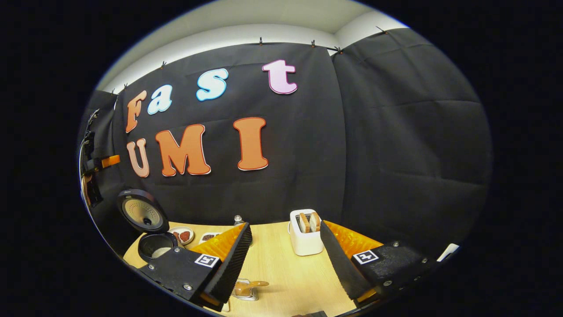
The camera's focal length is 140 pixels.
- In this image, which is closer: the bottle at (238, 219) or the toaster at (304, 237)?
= toaster
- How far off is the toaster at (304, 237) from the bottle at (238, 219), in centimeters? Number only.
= 30.1
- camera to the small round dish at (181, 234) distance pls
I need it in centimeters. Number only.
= 57.3
